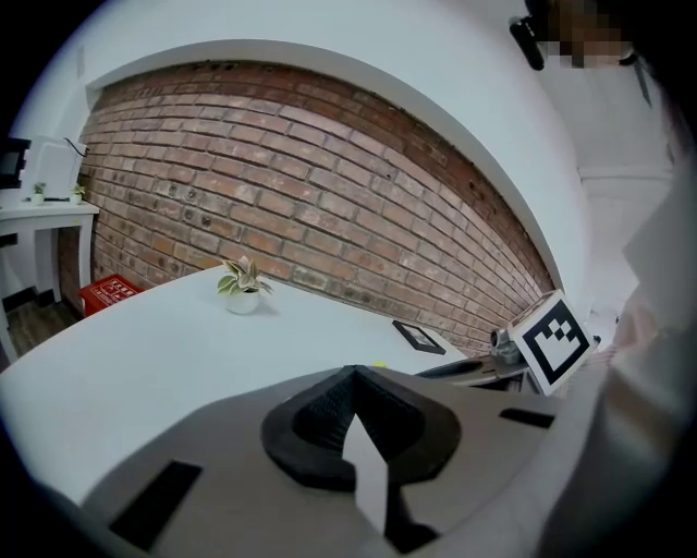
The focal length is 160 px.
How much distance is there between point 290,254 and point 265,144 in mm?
347

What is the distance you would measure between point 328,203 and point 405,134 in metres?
0.374

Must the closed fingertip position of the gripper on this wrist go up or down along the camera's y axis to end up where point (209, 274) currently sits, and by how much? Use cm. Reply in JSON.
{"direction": "up", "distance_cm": 7.0}

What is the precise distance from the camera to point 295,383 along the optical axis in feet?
0.268

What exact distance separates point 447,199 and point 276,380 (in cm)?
70.6

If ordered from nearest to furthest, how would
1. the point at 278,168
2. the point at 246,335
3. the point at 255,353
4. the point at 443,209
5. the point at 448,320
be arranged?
the point at 255,353 < the point at 246,335 < the point at 278,168 < the point at 443,209 < the point at 448,320

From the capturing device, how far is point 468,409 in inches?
1.87

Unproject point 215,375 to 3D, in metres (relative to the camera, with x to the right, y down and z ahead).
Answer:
(-0.139, 0.097, 0.126)

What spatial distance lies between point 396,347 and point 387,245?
1.021 feet

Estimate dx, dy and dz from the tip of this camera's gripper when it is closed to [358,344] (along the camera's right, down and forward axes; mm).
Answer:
(9, 74, 204)

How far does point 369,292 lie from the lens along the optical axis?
0.543 meters

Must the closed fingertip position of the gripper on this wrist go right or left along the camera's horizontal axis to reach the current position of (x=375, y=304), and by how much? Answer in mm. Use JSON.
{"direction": "right", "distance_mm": 77}

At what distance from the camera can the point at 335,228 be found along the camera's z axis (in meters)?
0.473

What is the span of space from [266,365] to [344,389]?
0.447ft

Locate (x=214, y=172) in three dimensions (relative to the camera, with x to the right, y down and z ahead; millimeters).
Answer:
(-409, -325, 354)

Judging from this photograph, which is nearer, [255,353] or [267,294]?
[255,353]

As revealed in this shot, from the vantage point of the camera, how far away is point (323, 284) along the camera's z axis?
505 mm

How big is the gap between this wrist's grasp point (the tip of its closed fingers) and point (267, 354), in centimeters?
15.0

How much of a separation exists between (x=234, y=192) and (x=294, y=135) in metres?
0.244

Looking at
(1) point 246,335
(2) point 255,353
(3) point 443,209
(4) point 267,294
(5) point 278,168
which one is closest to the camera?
(2) point 255,353

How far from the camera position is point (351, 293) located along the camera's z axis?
0.531 metres

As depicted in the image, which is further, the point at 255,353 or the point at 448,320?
the point at 448,320

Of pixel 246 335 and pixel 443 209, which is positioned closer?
pixel 246 335

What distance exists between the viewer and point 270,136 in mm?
366

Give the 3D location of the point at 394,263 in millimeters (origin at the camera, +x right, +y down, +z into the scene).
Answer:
(149, -60, 537)

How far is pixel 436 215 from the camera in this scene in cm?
52.7

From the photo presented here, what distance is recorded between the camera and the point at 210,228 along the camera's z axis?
392 millimetres
